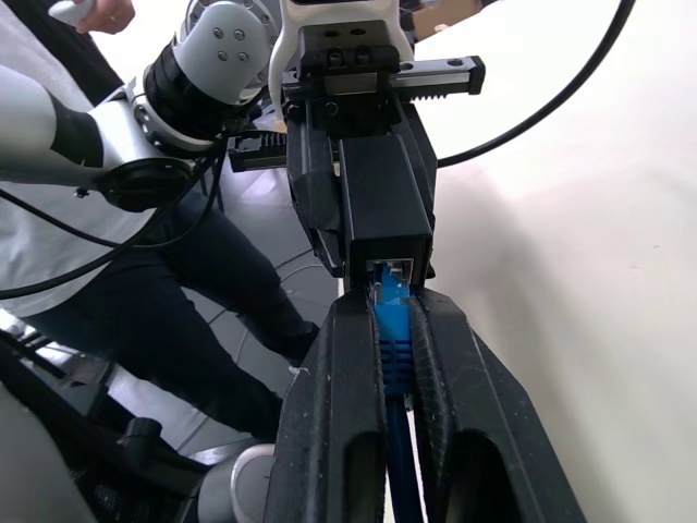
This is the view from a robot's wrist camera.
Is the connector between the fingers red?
No, it's blue.
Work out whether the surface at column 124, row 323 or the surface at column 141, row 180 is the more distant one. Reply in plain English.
The surface at column 124, row 323 is further away.
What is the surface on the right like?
Pale, smooth and mostly bare
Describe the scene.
Black gripper fingers hold a blue network cable connector at the opening of a black box-shaped device, which another robot gripper appears to hold from the far side. A white robot arm with black cables is at the upper left, and a person in dark trousers stands behind it. A pale, plain surface fills the right side.
